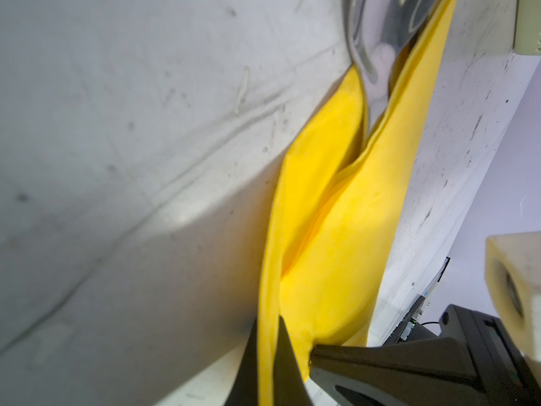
What is the distance between the camera and the spoon bowl located at (373, 42)?
7.5 centimeters
Order pixel (161, 386) and pixel (104, 251) by distance to the camera: which is closest?
pixel (104, 251)
How far does the camera sit from pixel (473, 218)?
58.0 centimeters
How far from the spoon bowl located at (373, 42) is pixel (449, 273)?
78.2 centimeters
